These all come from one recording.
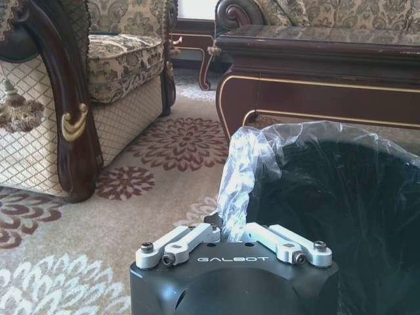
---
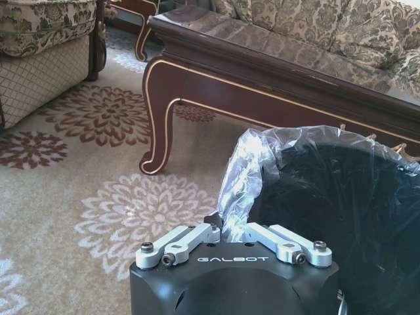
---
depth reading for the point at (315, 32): 214 cm
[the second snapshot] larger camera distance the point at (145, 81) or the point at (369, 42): The point at (369, 42)
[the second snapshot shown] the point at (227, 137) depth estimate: 133 cm
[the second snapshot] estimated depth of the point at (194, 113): 144 cm
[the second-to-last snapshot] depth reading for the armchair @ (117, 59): 84 cm
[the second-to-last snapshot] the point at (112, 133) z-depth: 96 cm
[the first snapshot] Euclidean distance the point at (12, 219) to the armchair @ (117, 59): 59 cm
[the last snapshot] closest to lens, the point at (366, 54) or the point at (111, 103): The point at (111, 103)
